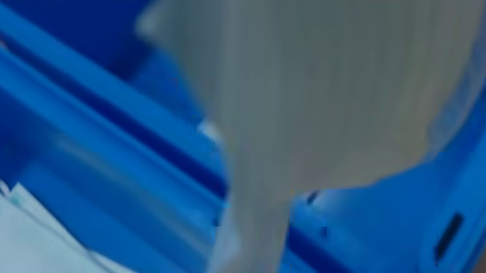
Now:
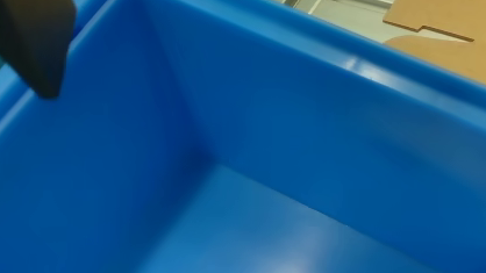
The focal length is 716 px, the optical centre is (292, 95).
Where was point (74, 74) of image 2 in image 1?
out of view
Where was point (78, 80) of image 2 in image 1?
out of view
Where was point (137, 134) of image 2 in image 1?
out of view
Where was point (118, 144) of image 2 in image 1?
out of view
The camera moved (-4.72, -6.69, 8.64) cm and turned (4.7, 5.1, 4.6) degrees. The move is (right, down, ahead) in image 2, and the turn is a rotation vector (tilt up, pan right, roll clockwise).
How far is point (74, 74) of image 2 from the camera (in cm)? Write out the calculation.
Match in image 1: out of view, so can't triangulate
Estimated depth ≈ 25.6 cm
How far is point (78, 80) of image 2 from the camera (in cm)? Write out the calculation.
Match in image 1: out of view, so can't triangulate
Estimated depth ≈ 25.9 cm
